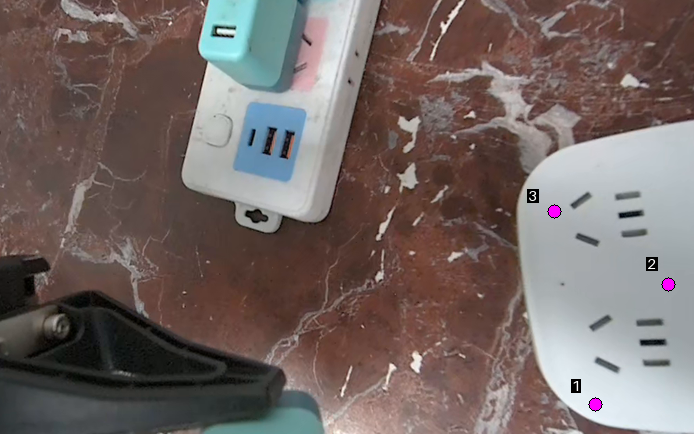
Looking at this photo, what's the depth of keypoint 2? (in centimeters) About 20.6 cm.
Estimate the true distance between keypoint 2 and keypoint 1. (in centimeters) Looks like 4.6 cm.
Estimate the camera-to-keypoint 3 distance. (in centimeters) Roughly 22.0 cm from the viewpoint.
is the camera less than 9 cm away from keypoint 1 No
